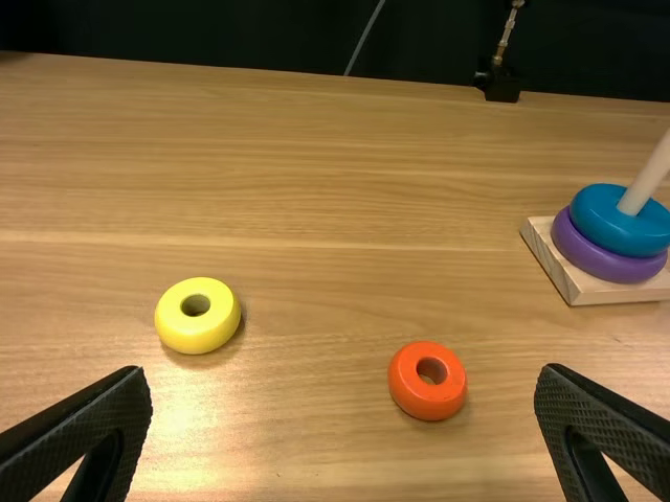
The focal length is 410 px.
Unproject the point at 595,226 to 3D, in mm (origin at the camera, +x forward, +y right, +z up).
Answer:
(274, 173, 15)

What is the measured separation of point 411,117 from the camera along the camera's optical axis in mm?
496

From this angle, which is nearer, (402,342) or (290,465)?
(290,465)

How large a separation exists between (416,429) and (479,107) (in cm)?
45.8

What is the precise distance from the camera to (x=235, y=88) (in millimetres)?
506

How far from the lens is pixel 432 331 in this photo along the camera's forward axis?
26.3cm

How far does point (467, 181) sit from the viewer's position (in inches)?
15.79

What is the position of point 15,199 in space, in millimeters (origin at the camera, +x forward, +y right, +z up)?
(316, -253, 39)

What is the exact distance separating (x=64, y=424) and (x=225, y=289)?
0.600 ft

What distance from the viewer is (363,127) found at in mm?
465

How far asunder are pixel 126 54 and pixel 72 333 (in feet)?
1.512

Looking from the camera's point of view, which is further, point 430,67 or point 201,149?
point 430,67

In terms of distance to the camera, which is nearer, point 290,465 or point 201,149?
point 290,465

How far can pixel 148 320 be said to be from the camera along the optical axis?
0.813 ft

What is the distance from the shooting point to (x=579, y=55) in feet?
2.222

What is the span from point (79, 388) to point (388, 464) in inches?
6.49

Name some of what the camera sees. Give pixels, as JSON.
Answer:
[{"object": "dark blue ring", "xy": [607, 220]}, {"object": "purple ring", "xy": [602, 260]}, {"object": "yellow ring", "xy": [197, 331]}]

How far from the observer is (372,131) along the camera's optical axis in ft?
1.503
